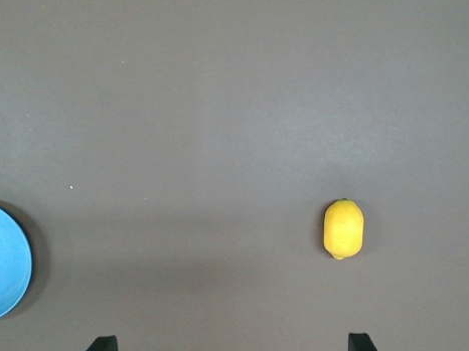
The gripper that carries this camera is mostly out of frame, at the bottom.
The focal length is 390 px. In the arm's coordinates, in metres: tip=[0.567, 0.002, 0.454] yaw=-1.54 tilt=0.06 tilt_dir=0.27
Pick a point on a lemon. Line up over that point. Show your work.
Lemon: pixel (344, 217)
Spot straight below the gripper: (253, 219)
Error right in the image: about 0.133 m
Error up in the image: about 0.008 m
Image right, in the arm's axes = (cos(yaw), sin(yaw)) = (cos(-1.54), sin(-1.54)) = (0.031, -1.000)
Image up, in the arm's axes = (-sin(yaw), cos(yaw)) = (1.000, 0.031)
Move = error right * image right + error up * image up = 0.133 * (0.031, -1.000) + 0.008 * (1.000, 0.031) = (0.012, -0.133) m
Goal = tip + move = (0.567, 0.002) + (0.012, -0.133) = (0.579, -0.131) m
Length of the move = sqrt(0.012^2 + (-0.133)^2) = 0.134 m
Lined up before moving (within 0.02 m)? 0.134 >= 0.02, so no
